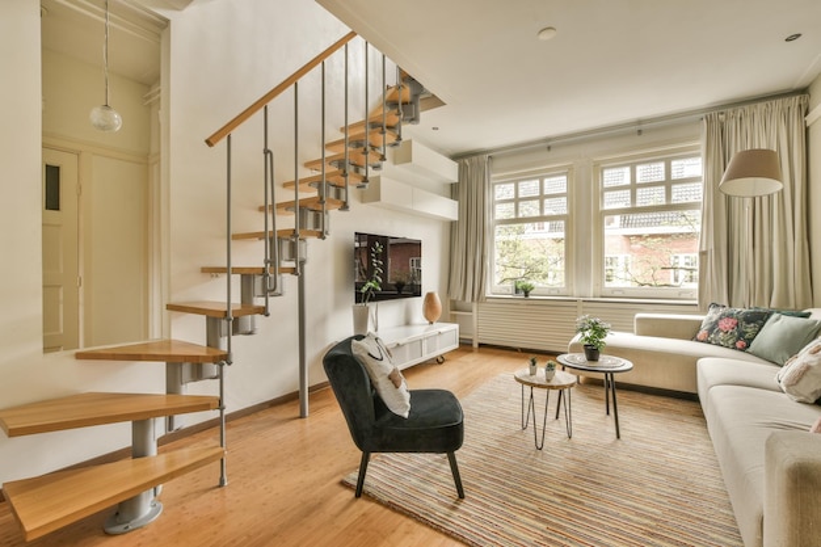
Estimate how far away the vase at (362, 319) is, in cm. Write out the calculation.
Opposite edges: (361, 303), (362, 334)
Actual size ≈ 30.3 cm
Size in pixels = √((362 - 361)² + (334 - 303)²) = 31 px
Focal length ≈ 380 px
Depth = focal length · actual size / size in pixels = 380 · 30.3 / 31 = 371.4 cm
